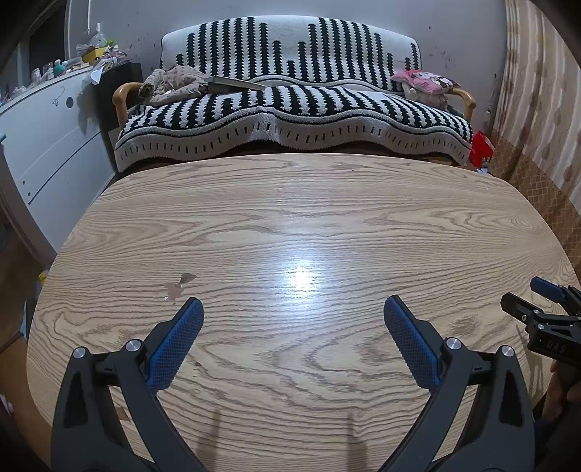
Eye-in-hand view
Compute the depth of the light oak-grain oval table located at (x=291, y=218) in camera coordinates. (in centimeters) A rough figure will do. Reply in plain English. The depth is 29 centimeters.
